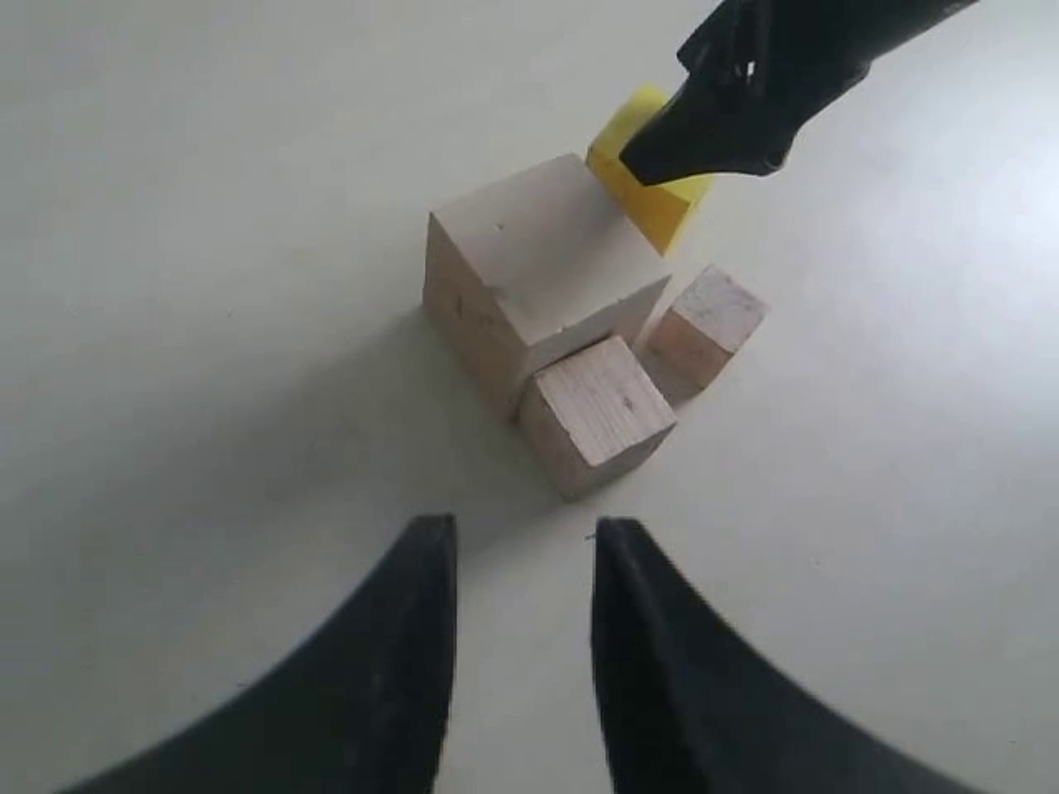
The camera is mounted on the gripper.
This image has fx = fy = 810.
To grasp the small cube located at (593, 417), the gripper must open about sixty-five millimetres.
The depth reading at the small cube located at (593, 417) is three hundred sixty millimetres.
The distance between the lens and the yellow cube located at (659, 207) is four hundred twenty-two millimetres.
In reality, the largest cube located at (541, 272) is one hundred eight millimetres wide.
